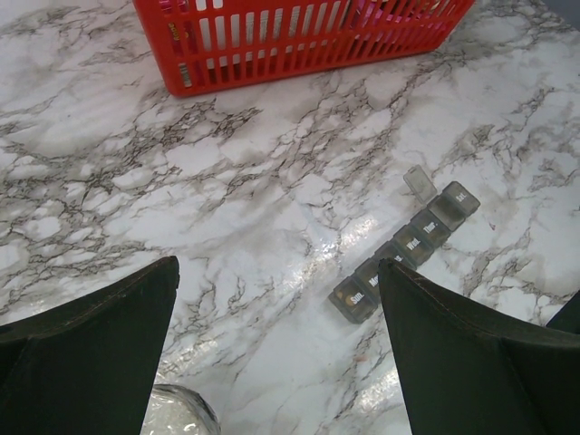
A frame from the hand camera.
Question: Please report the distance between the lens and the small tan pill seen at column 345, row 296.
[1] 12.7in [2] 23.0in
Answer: 1

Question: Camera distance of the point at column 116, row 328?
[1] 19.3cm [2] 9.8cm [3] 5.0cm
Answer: 2

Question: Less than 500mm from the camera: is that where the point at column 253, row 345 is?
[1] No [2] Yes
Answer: 2

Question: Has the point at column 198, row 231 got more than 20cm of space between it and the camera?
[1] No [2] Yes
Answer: 2

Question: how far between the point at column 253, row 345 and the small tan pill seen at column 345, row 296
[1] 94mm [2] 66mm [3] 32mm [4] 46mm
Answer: 1

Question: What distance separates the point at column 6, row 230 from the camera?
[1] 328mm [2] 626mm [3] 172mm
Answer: 1

